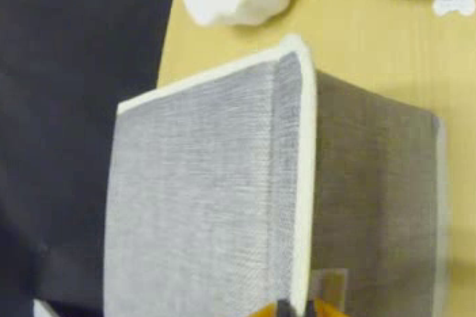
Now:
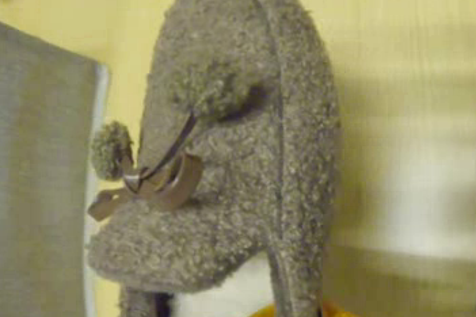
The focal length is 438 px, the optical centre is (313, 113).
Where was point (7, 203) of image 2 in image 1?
[395, 304]
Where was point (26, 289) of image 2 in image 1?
out of view
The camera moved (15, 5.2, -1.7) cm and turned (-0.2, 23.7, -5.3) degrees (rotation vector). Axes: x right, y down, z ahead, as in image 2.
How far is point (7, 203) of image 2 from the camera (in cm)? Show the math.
Match in image 1: (395, 304)
Lens distortion: too large to triangulate
Depth: about 23.9 cm
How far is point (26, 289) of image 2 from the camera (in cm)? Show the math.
Match in image 1: out of view, so can't triangulate
Depth: about 23.9 cm
